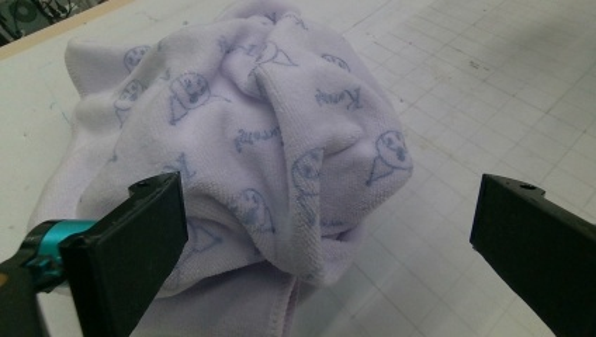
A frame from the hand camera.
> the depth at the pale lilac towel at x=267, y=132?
Roughly 0.13 m from the viewpoint.
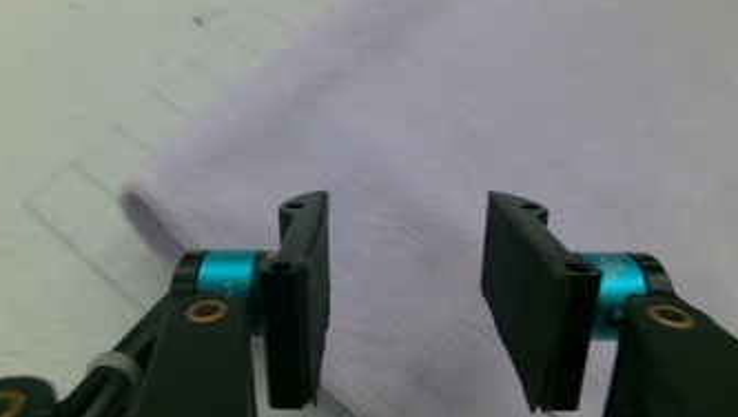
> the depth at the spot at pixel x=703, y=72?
Roughly 0.19 m from the viewpoint.
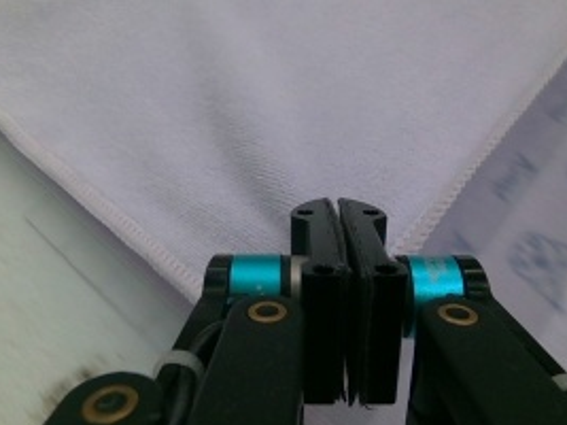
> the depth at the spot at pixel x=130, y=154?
Roughly 0.19 m from the viewpoint.
